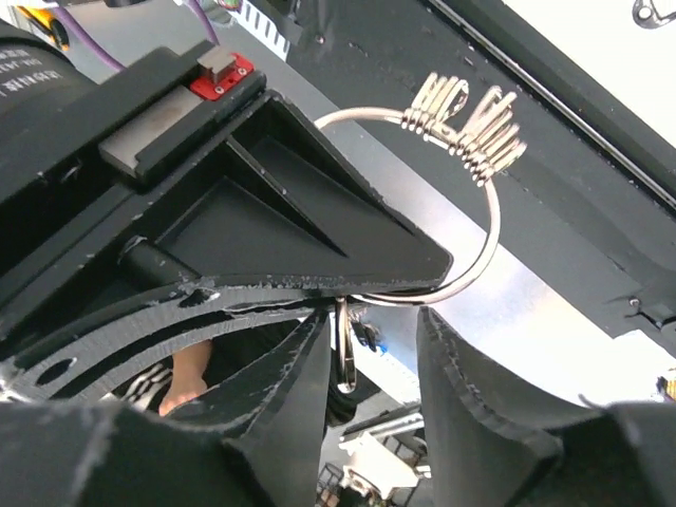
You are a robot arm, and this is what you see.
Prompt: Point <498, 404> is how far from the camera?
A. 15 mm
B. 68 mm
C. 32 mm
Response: B.

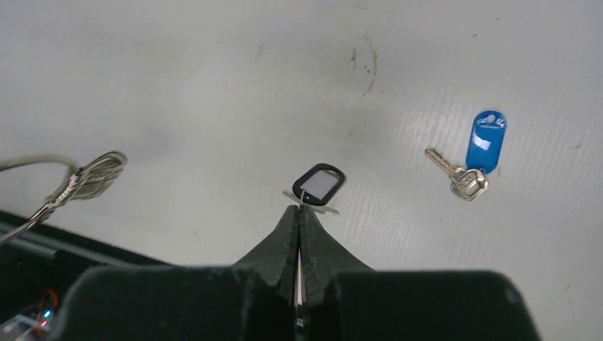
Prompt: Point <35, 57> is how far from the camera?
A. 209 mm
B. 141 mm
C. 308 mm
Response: C.

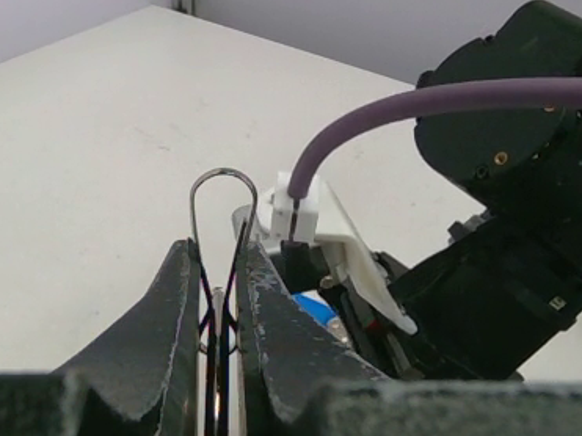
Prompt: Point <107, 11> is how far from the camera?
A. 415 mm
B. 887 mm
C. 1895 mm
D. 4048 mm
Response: B.

